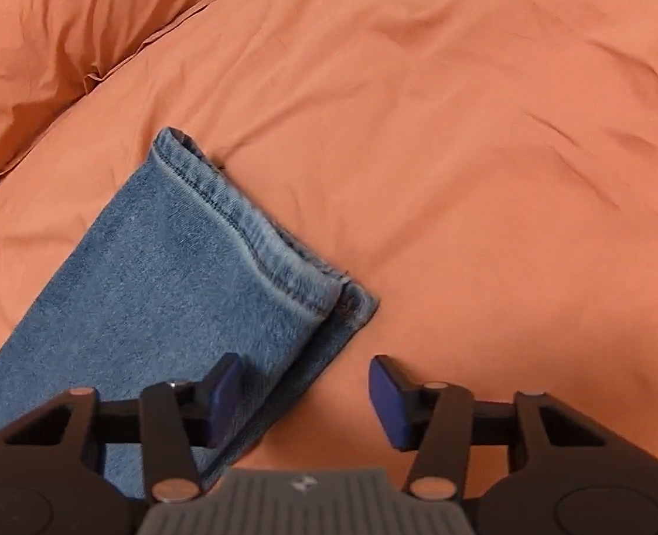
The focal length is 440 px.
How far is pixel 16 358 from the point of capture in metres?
0.255

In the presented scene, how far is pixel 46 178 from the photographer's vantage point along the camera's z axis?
42.0cm

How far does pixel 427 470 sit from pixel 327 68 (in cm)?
24.6

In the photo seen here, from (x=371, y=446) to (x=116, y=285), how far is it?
0.178 metres

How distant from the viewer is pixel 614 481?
52 mm

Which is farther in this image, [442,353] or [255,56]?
[255,56]

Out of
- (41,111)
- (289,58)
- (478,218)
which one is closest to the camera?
(478,218)

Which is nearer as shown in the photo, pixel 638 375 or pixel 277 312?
pixel 638 375

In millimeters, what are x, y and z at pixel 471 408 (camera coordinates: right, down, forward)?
(30, 29, 84)

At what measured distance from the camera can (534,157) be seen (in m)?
0.163

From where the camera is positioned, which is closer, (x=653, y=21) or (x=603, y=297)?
(x=603, y=297)

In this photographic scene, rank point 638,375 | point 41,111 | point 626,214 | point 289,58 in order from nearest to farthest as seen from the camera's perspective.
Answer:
point 638,375 < point 626,214 < point 289,58 < point 41,111

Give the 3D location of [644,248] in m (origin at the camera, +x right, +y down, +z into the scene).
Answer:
(0.112, -0.006, 0.125)

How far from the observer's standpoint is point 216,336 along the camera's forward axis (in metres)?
0.185

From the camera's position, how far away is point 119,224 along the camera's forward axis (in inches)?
10.01

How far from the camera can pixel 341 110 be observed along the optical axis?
0.227 meters

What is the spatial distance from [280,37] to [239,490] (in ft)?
1.063

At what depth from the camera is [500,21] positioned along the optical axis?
8.17 inches

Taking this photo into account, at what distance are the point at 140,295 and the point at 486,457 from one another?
191 mm

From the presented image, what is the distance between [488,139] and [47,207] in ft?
1.346

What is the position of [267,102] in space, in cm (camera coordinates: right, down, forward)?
(-4.0, -10.7, 26.7)

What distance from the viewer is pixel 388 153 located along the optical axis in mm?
200

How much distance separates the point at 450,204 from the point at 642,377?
101mm
